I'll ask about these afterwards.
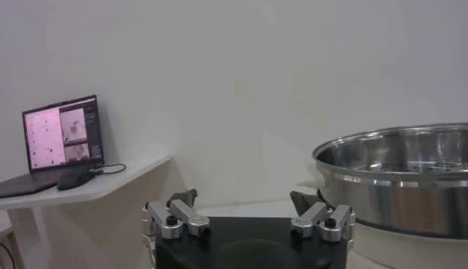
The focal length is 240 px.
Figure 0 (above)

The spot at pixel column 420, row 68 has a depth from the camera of 632 millimetres.
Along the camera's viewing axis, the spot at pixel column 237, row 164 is 807 millimetres out.
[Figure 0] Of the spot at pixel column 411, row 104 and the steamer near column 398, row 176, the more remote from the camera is the spot at pixel column 411, row 104.
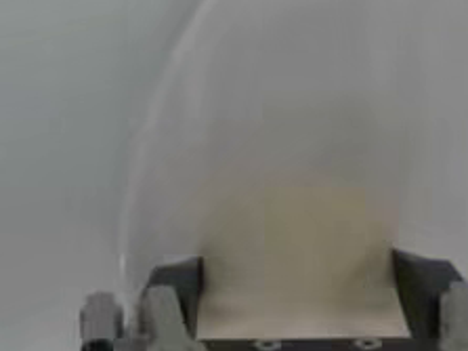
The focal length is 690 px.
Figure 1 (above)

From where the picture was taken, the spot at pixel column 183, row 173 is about 243 millimetres away.
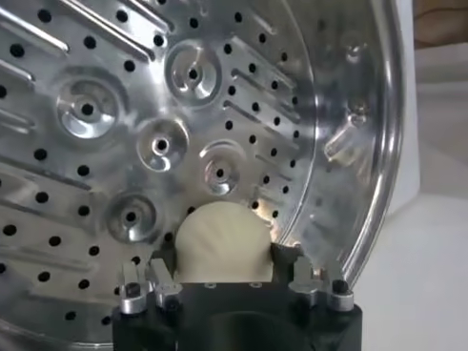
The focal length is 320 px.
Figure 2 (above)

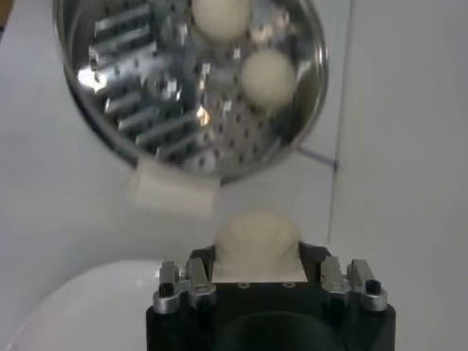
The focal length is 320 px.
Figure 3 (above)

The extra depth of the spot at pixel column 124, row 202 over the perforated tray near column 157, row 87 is 108 millimetres.
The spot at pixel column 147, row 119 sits 370 millimetres from the camera.
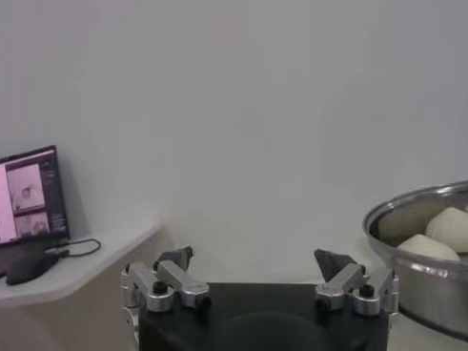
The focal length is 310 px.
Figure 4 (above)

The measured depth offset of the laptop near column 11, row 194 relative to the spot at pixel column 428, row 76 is 247 millimetres.
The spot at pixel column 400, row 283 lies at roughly 308 millimetres from the camera.
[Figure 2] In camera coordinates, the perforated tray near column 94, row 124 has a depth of 181 millimetres.
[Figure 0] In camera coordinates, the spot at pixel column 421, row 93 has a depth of 637 millimetres.
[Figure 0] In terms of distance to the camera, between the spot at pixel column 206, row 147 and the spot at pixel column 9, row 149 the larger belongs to the spot at pixel column 9, row 149.
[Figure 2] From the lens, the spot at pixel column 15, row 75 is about 155 millimetres away.
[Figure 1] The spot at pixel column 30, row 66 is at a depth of 254 millimetres.
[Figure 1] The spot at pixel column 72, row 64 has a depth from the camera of 255 millimetres.
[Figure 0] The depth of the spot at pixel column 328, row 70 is 702 millimetres.
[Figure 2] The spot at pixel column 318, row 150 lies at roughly 276 millimetres from the camera.
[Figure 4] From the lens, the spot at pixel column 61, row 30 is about 848 millimetres away.
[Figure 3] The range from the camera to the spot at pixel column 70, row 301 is 426 millimetres.
